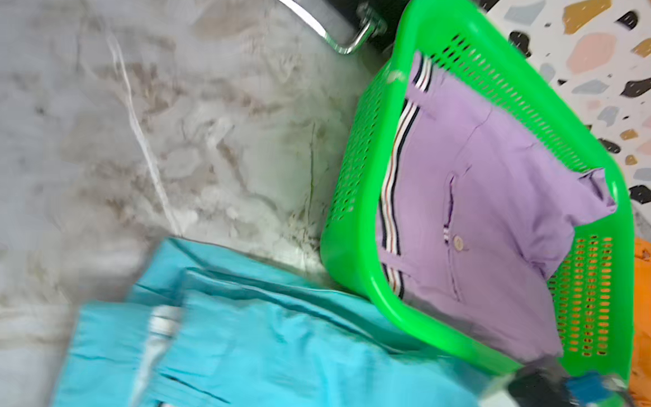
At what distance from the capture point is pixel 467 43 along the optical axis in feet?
1.181

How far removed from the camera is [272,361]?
0.246 meters

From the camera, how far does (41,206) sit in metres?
0.214

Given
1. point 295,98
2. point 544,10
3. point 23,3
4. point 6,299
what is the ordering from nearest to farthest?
1. point 6,299
2. point 23,3
3. point 295,98
4. point 544,10

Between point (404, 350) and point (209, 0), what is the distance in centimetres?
30.8

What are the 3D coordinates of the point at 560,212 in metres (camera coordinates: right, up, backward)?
(0.247, -0.012, -0.449)

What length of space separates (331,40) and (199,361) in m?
0.299

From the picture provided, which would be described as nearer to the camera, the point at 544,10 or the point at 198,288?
the point at 198,288

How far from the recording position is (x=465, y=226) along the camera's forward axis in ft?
1.273

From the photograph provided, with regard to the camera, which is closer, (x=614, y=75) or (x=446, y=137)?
(x=446, y=137)

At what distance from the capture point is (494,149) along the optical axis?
1.341 feet

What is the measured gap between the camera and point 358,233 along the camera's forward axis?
253 mm

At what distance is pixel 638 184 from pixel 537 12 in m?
0.400

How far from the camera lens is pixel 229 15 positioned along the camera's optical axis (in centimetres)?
32.7

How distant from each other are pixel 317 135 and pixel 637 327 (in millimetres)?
571

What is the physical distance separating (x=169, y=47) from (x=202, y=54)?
1.03 inches

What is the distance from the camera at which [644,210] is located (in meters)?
0.817

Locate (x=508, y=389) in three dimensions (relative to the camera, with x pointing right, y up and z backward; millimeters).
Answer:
(106, -104, -233)

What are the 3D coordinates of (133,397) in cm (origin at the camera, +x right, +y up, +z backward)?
(-11.4, -10.8, -20.1)

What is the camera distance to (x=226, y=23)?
32.3cm

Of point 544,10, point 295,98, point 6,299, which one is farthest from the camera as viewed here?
point 544,10

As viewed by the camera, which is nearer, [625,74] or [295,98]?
[295,98]

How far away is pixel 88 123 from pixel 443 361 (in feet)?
0.993
